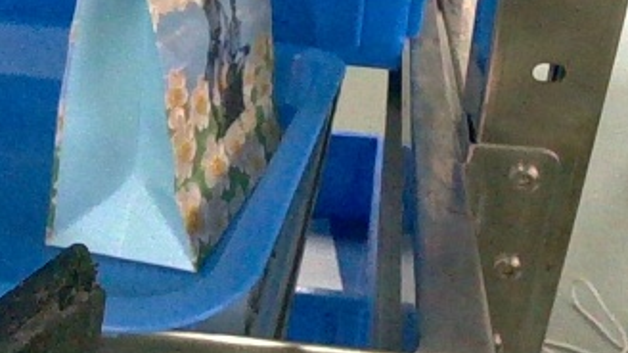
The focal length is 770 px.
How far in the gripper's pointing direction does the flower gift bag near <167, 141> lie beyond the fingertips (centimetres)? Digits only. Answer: 13.7
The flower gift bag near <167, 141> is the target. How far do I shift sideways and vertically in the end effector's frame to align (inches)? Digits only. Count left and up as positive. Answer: [+2.9, -2.7]
